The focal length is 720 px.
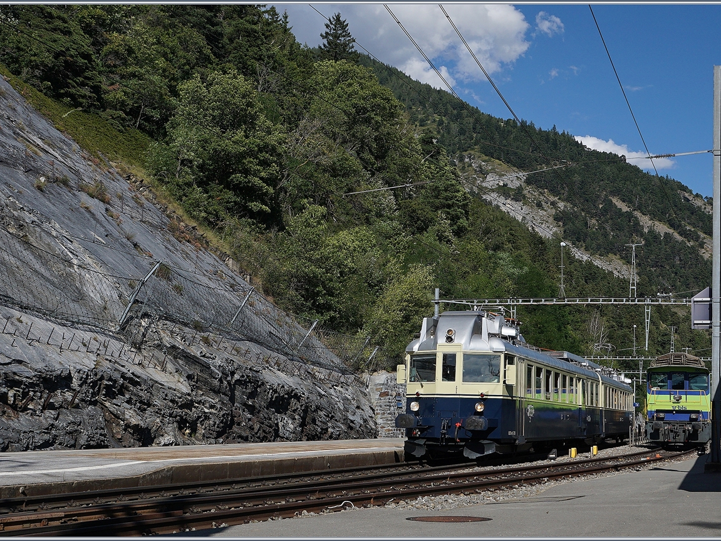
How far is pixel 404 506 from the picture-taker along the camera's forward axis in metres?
11.5

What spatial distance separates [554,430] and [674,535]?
46.3 ft

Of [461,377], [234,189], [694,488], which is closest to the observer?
[694,488]

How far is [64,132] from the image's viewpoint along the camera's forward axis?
3240 centimetres

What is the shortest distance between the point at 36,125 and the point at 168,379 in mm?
14502

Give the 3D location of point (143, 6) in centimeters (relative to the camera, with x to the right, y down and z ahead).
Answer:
(-1833, -2224, 6050)

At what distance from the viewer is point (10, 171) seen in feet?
77.0

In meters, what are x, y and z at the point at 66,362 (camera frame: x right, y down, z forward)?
(-7.15, 2.22, 17.44)

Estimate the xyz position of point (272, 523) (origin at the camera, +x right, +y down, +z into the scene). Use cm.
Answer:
(-115, 331, 937)

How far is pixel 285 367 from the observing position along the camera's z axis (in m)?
27.3

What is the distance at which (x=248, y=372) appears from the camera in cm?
2418

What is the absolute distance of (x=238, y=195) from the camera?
42204 millimetres

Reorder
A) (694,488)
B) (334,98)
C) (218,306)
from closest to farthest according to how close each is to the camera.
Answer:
1. (694,488)
2. (218,306)
3. (334,98)

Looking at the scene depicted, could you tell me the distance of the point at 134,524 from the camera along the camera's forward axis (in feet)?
27.7

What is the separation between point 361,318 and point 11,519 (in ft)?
104

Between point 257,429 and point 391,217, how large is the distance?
42128 millimetres

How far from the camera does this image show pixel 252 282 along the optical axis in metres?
33.8

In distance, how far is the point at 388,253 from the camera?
172 ft

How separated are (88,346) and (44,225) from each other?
16.7ft

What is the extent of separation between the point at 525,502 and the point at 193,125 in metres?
34.7

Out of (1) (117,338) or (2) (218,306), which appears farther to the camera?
(2) (218,306)

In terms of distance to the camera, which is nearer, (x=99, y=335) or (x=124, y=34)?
(x=99, y=335)

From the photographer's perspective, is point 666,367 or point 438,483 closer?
point 438,483
